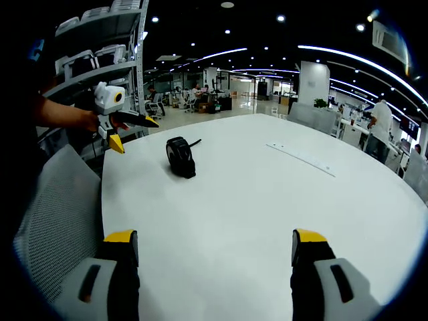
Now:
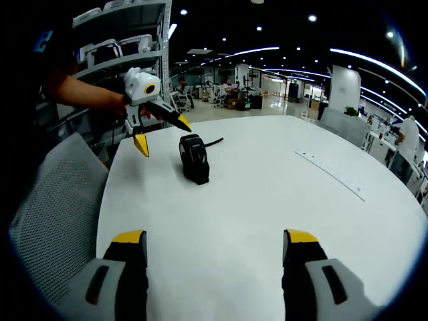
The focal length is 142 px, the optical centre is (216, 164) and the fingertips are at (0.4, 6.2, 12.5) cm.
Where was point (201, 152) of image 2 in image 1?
[187, 150]
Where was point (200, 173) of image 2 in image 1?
[188, 169]
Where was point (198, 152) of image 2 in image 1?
[185, 151]
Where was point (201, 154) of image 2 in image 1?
[187, 152]
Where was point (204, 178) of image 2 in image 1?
[192, 172]
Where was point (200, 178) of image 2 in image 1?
[188, 172]
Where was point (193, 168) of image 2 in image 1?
[181, 165]
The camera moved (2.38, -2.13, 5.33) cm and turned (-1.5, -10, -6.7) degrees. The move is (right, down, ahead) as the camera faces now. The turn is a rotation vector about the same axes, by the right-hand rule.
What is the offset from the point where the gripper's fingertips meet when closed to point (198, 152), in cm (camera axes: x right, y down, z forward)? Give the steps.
In image 1: (185, 151)
Lens distortion: too large to triangulate
Depth by eye ≈ 27.9 cm
Right of the camera = (x - centre x) * depth / focal length = (198 - 216) * 27.9 / 142 = -3.5 cm
Down from the camera = (y - centre y) * depth / focal length = (152 - 164) * 27.9 / 142 = -2.4 cm
Offset = (right, down, depth) - fingertips = (-3.5, -2.4, 27.9) - (0.4, 6.2, 12.5) = (-3.9, -8.6, 15.4) cm
Is that point where the fingertips would close? no
